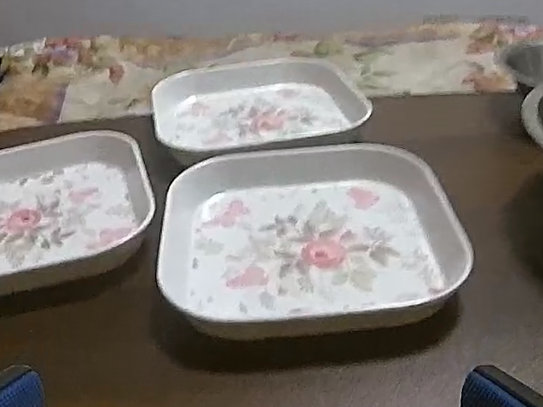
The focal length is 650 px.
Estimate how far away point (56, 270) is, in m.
0.33
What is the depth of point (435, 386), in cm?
26.0
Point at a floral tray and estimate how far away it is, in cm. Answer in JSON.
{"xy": [330, 237], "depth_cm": 35.1}
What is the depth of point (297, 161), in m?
0.39
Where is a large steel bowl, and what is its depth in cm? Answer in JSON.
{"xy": [534, 60], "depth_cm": 49.6}
